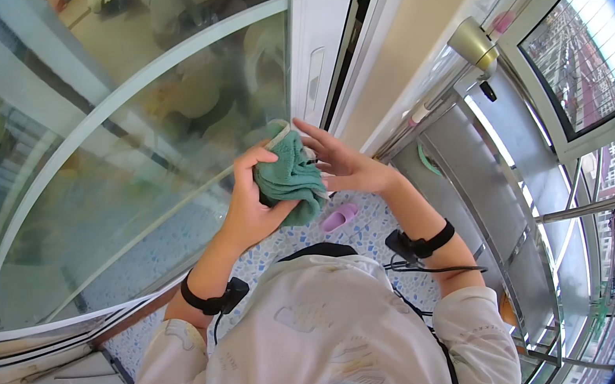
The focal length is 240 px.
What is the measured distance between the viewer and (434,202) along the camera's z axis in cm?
116.3

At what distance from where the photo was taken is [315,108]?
0.447 meters

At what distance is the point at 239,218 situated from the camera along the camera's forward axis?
0.860 ft

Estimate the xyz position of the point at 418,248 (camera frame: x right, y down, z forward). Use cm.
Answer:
(17.8, 9.0, 34.9)

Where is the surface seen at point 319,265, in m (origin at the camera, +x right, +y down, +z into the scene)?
(0.025, 0.146, 0.463)

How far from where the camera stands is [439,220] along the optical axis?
1.079ft

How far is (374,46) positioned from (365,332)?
1.464 ft

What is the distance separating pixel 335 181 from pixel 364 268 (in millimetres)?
268

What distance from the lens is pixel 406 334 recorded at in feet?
0.766

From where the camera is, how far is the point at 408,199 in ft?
1.095

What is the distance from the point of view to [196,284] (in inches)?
11.52

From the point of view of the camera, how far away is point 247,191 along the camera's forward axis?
249 mm

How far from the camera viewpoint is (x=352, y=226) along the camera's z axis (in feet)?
4.736

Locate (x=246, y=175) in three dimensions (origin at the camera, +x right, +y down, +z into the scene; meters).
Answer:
(-0.063, -0.017, 0.243)

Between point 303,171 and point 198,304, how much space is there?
0.250m
